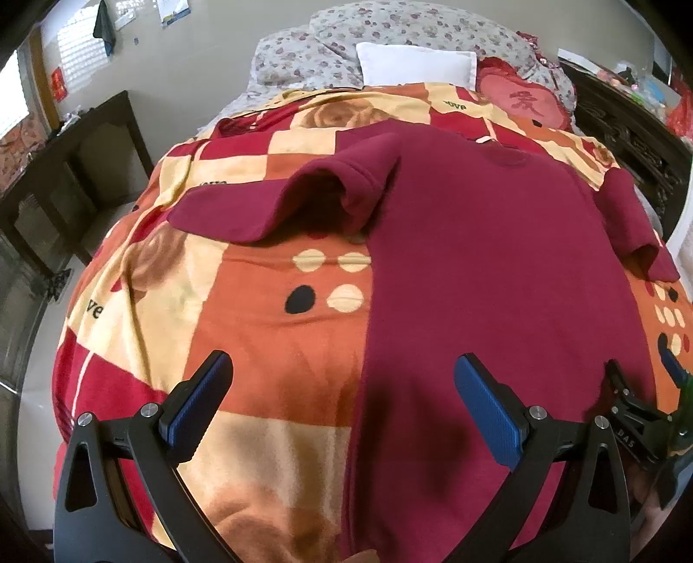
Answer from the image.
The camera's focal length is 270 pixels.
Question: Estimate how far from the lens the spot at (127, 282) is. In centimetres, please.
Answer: Around 21.6 centimetres.

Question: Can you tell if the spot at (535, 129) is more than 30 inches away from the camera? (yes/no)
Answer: No.

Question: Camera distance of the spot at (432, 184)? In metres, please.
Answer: Around 0.268 metres.

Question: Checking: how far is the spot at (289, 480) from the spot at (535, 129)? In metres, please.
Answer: Around 0.769 metres.

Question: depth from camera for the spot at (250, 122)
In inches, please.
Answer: Around 18.2 inches.

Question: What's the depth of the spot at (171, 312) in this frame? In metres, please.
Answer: Around 0.211 metres.

